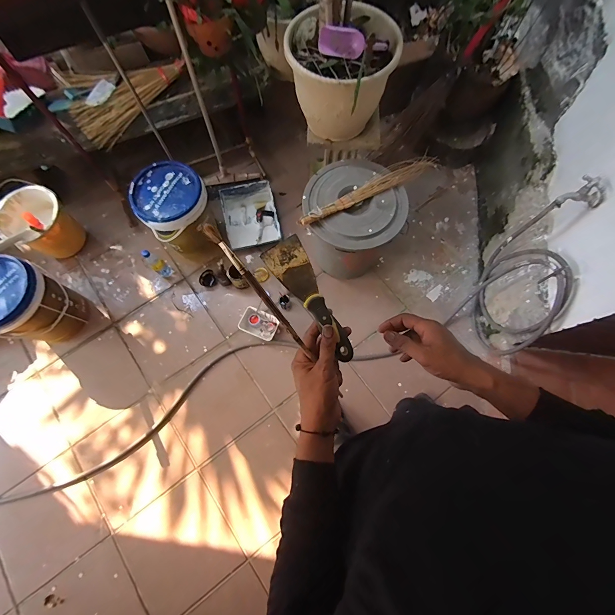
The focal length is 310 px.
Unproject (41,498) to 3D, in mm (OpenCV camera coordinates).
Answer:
(-1072, 769, 1256)

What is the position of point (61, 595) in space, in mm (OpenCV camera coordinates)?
(-921, 1079, 1166)

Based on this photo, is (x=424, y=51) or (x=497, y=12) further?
(x=424, y=51)

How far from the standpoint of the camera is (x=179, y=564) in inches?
47.85

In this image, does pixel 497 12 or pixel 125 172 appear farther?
pixel 125 172

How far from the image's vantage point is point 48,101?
1245mm

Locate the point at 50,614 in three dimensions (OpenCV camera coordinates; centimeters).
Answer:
(-94.8, 112.8, 114.6)

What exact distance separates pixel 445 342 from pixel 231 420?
1149 millimetres

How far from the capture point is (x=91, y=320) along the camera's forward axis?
1.456 m

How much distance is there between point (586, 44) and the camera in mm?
1078

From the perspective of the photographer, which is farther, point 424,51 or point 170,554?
point 424,51

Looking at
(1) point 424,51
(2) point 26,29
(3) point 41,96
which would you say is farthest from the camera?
(1) point 424,51

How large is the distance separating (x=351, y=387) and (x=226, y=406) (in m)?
0.558

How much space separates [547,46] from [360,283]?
117.1 centimetres

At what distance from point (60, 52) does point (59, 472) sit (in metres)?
1.659

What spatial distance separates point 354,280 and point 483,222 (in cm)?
69.2

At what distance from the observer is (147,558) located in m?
1.208

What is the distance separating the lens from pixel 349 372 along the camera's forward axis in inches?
54.86

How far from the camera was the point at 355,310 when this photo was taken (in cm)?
148.2

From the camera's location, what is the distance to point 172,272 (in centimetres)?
152.5

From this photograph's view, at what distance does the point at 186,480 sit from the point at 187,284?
870 millimetres

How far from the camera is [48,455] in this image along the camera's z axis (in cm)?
131.0

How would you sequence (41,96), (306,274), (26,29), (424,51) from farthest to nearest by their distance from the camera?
(424,51)
(41,96)
(26,29)
(306,274)
